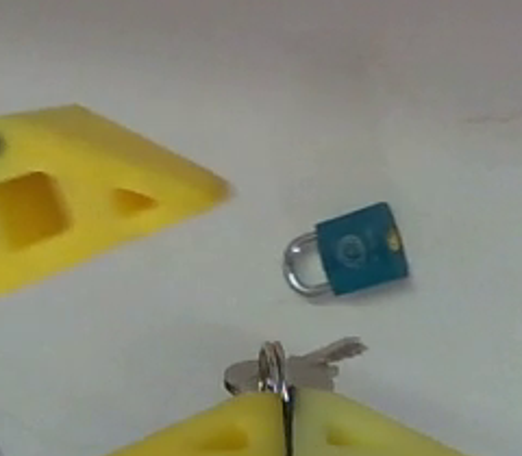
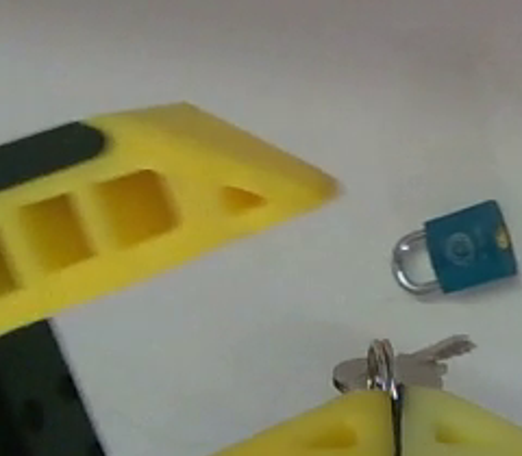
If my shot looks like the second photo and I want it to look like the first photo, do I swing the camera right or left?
right
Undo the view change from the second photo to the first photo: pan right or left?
left
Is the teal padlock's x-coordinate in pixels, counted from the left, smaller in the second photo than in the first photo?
no
